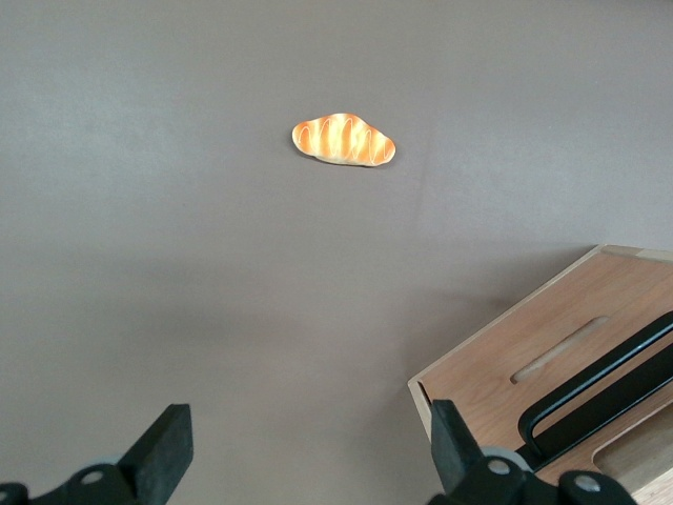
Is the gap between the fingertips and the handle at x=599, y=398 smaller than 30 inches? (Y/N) Y
